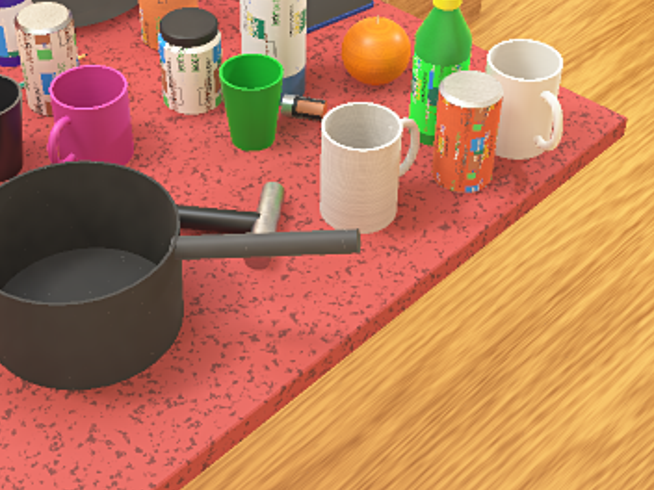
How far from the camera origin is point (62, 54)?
139.8 centimetres

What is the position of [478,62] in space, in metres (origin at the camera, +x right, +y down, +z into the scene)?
(0.187, -0.227, 1.549)

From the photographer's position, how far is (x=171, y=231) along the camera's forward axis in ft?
3.917

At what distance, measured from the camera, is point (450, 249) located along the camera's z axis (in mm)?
1295

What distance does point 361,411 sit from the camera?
2.248 metres

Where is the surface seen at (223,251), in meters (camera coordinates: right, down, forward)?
(-0.093, 0.006, 1.116)

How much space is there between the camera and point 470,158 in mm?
1324

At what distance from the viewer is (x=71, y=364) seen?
1117mm

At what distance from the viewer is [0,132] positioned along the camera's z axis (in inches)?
51.60

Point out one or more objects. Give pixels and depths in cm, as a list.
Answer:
- bottle [0, 6]: 146.8 cm
- cup [251, 106]: 135.7 cm
- jar [190, 60]: 139.9 cm

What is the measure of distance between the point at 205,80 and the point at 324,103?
0.459ft

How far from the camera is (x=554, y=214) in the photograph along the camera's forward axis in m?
2.657
